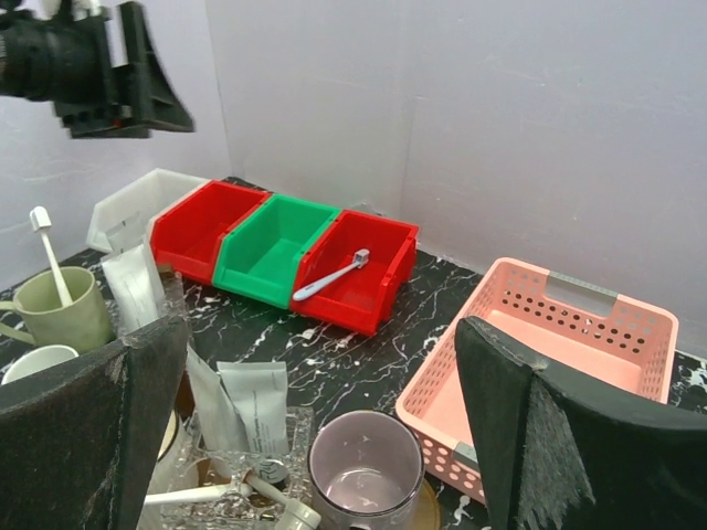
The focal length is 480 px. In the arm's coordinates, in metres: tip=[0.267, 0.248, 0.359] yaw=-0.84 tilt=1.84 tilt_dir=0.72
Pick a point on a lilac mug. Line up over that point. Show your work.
Lilac mug: at (367, 460)
Spot straight below the gripper: below the picture
Gap right in the picture: about 0.025 m
Gap up in the picture: about 0.137 m
Picture right, in the arm's axes = (cos(yaw), sin(yaw)) = (cos(-0.84), sin(-0.84)) = (0.667, -0.745)
Picture up, in the arm's axes = (-sin(yaw), cos(yaw)) = (0.745, 0.667)
Move = gap right * picture right + gap up * picture up = 0.025 * (0.667, -0.745) + 0.137 * (0.745, 0.667) = (0.119, 0.073) m
New position = tip + move = (0.267, 0.248) + (0.119, 0.073) = (0.386, 0.321) m
Distance to move = sqrt(0.119^2 + 0.073^2) = 0.140 m
Already lined up (within 0.02 m)? 0.140 >= 0.02, so no
